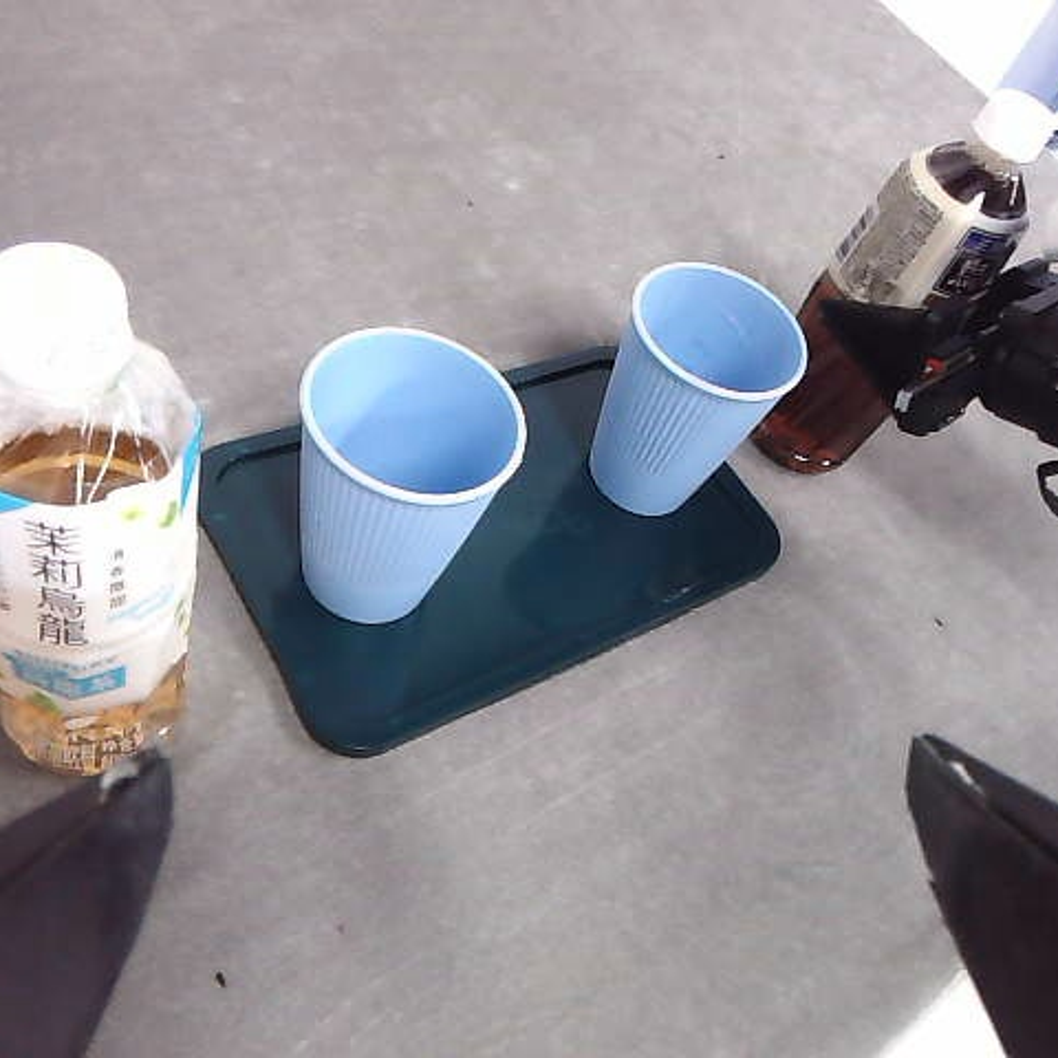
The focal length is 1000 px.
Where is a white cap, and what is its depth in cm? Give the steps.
Position in the image: (54, 314)
Opposite edges: (55, 243), (55, 395)
Size in the image = 395 − 243 = 152 px
Real size ≈ 3.4 cm
Depth = focal length × real size / size in the image = 1000 × 3.4 / 152 = 22.4 cm
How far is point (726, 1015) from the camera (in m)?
0.388
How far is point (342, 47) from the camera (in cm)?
68.7
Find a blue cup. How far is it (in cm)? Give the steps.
Position in the image: (710, 353)
Opposite edges: (591, 468), (759, 287)
Size in the image = √((759 − 591)² + (468 − 287)²) = 247 px
Real size ≈ 12.0 cm
Depth = focal length × real size / size in the image = 1000 × 12.0 / 247 = 48.6 cm
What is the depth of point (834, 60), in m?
0.906
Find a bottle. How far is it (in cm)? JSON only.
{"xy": [65, 430], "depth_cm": 23.9}
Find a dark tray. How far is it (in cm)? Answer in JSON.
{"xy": [563, 574], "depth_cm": 48.1}
